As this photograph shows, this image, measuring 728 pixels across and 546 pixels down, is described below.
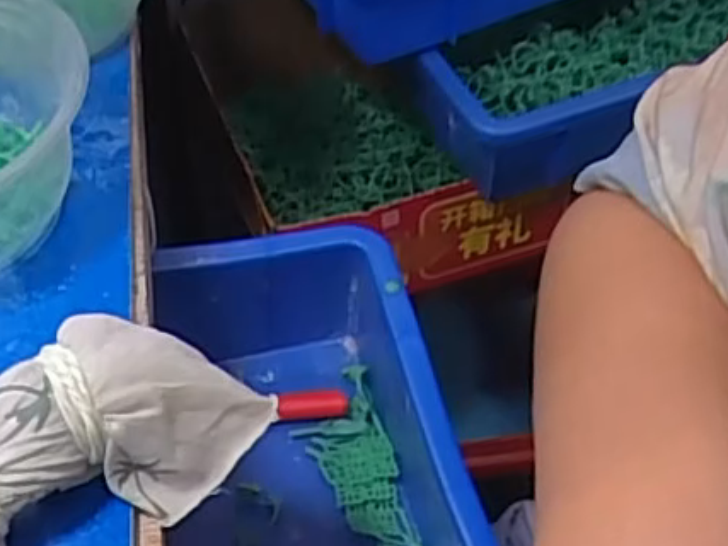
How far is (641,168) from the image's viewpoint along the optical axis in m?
0.36

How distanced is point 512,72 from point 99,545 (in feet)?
1.62

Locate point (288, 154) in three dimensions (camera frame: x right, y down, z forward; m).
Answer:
(-0.060, -0.092, 0.773)

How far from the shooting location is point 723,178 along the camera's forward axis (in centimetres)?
29.1

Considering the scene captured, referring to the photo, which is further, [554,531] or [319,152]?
[319,152]

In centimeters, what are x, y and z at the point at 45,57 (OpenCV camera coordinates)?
(-12.2, -8.3, 37.1)

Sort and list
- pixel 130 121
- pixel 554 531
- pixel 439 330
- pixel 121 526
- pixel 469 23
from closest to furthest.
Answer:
pixel 554 531 < pixel 121 526 < pixel 130 121 < pixel 469 23 < pixel 439 330

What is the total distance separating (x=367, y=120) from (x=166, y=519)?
552mm

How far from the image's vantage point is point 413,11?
595mm

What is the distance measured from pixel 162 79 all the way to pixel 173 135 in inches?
2.36

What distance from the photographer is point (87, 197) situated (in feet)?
1.27

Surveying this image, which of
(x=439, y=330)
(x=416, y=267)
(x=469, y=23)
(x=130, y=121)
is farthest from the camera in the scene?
(x=439, y=330)

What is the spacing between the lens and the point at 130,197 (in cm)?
39.1

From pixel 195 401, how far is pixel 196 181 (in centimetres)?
62.5

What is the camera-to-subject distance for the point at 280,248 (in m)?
0.46

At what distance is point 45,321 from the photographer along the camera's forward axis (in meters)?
0.34

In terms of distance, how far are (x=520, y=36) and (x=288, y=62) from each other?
0.20 meters

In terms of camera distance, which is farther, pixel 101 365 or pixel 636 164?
pixel 636 164

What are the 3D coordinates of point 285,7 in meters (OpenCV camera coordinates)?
(-0.062, -0.204, 0.773)

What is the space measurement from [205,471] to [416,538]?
6.81 inches

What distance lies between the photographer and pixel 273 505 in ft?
1.46

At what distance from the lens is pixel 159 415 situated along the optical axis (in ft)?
0.93

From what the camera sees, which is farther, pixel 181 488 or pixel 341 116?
pixel 341 116
